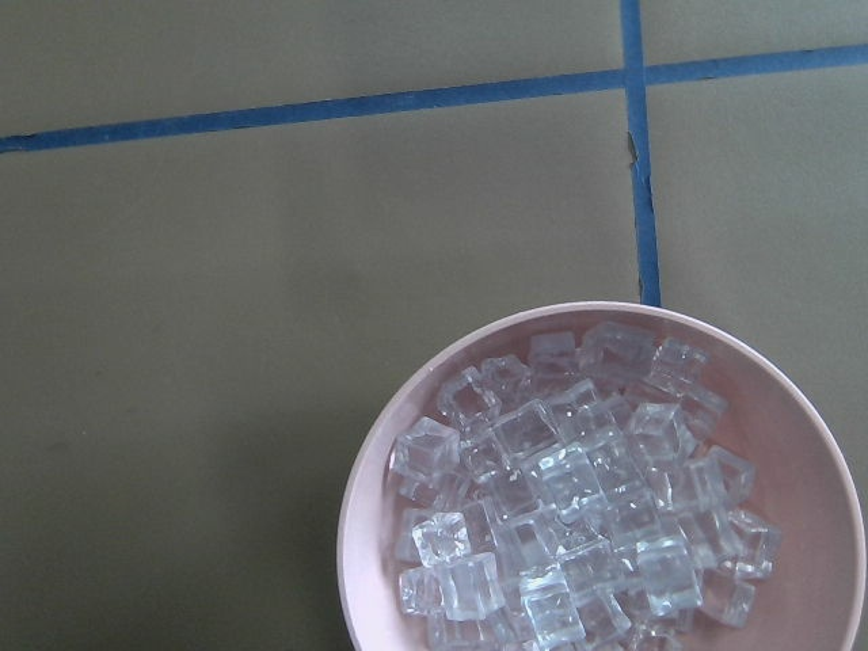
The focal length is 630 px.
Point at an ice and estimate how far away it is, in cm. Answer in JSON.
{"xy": [727, 597], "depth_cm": 27.9}
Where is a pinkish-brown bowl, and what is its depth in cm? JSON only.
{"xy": [809, 604], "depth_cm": 26.0}
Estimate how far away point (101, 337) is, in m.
0.355
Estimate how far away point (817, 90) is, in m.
0.326
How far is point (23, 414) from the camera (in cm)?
36.0
